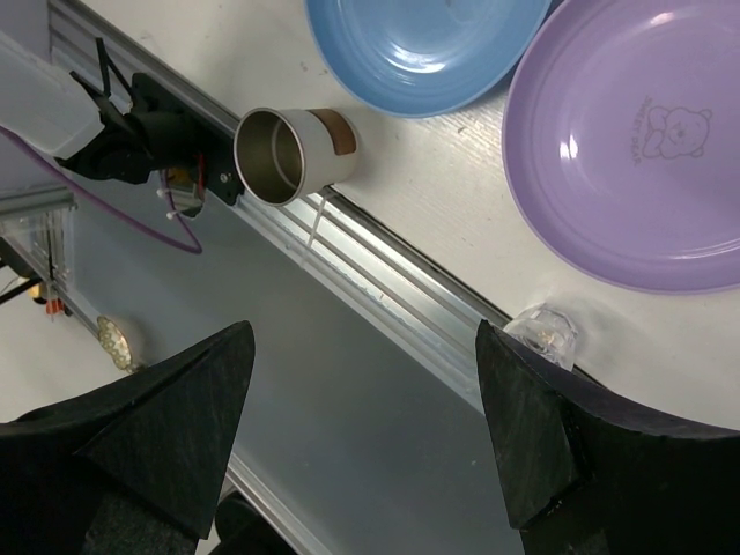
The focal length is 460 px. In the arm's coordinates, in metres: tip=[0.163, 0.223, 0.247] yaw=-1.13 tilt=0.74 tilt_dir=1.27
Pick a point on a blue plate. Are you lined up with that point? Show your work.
Blue plate: at (414, 58)
Spot straight below the gripper: (554, 196)
Offset right in the picture ~ -0.120 m
Offset up in the picture ~ 0.093 m
Picture right, in the arm's axes = (cos(yaw), sin(yaw)) = (cos(-1.13), sin(-1.13)) = (0.427, -0.904)
Picture up, in the arm's axes = (-sin(yaw), cos(yaw)) = (0.904, 0.427)
Move = offset right * picture right + offset up * picture up = -0.120 * (0.427, -0.904) + 0.093 * (0.904, 0.427) = (0.033, 0.148) m
Goal = tip + move = (0.163, 0.223) + (0.033, 0.148) = (0.196, 0.371) m
Distance to move = sqrt(0.033**2 + 0.148**2) = 0.152 m
Lined up (within 0.02 m)? 0.152 >= 0.02, so no
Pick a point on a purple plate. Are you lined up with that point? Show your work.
Purple plate: at (622, 120)
Spot straight below the gripper: (554, 196)
Offset right in the picture ~ 0.034 m
Offset up in the picture ~ 0.053 m
Picture right, in the arm's axes = (cos(yaw), sin(yaw)) = (cos(-1.13), sin(-1.13)) = (0.427, -0.904)
Picture up, in the arm's axes = (-sin(yaw), cos(yaw)) = (0.904, 0.427)
Move = offset right * picture right + offset up * picture up = 0.034 * (0.427, -0.904) + 0.053 * (0.904, 0.427) = (0.062, -0.008) m
Goal = tip + move = (0.163, 0.223) + (0.062, -0.008) = (0.225, 0.215) m
Distance to move = sqrt(0.062**2 + (-0.008)**2) = 0.063 m
Lined up (within 0.02 m)? 0.063 >= 0.02, so no
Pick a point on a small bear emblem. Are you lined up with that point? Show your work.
Small bear emblem: at (676, 132)
Spot straight below the gripper: (554, 196)
Offset right in the picture ~ 0.065 m
Offset up in the picture ~ 0.047 m
Picture right, in the arm's axes = (cos(yaw), sin(yaw)) = (cos(-1.13), sin(-1.13)) = (0.427, -0.904)
Picture up, in the arm's axes = (-sin(yaw), cos(yaw)) = (0.904, 0.427)
Move = offset right * picture right + offset up * picture up = 0.065 * (0.427, -0.904) + 0.047 * (0.904, 0.427) = (0.070, -0.039) m
Goal = tip + move = (0.163, 0.223) + (0.070, -0.039) = (0.233, 0.184) m
Distance to move = sqrt(0.070**2 + (-0.039)**2) = 0.080 m
Lined up (within 0.02 m)? 0.080 >= 0.02, so no
